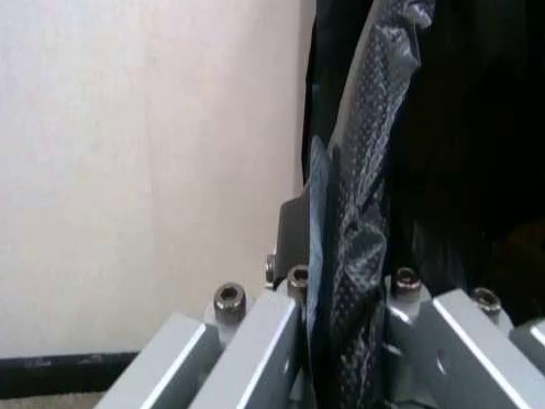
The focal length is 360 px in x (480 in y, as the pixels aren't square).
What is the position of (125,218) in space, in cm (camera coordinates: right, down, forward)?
(-16.5, 1.1, 42.1)

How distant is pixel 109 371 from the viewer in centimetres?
50.6

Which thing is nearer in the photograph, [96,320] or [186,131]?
[186,131]

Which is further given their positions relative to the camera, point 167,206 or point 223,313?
point 167,206

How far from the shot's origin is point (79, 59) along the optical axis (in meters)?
0.351

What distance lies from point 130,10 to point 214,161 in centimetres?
13.6

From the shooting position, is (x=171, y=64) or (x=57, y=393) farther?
(x=57, y=393)

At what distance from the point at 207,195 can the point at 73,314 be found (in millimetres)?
215

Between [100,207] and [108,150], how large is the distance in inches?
2.18

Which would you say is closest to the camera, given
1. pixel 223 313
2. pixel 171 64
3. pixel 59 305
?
pixel 223 313

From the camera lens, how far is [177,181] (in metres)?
0.408

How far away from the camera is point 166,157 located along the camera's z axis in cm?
39.6

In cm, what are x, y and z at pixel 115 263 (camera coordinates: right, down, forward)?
(-18.6, 5.2, 44.5)

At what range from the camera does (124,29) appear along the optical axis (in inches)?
13.48

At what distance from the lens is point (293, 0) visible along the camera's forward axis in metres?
0.341

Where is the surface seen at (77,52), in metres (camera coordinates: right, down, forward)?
(-0.182, -0.108, 0.348)

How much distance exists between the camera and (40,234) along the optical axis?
0.423 m

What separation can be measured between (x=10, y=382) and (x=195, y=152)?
0.351 m

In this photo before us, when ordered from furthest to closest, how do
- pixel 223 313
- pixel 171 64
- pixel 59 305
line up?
pixel 59 305, pixel 171 64, pixel 223 313

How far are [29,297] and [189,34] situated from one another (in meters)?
0.315

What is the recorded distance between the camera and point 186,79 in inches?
14.34

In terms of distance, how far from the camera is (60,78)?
1.172 ft

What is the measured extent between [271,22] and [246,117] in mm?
78
